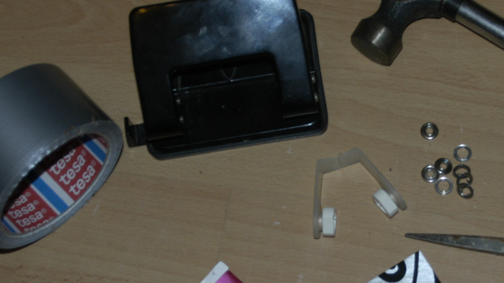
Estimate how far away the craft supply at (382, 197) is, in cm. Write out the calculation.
Edges: (313, 236), (406, 205)
Real size: about 5.9 cm
Size in the image = sqrt((406 - 313)^2 + (236 - 205)^2) = 98 px
Focal length: about 1490 px
Distance from the camera = focal length * real size / size in the image = 1490 * 5.9 / 98 = 89.7 cm
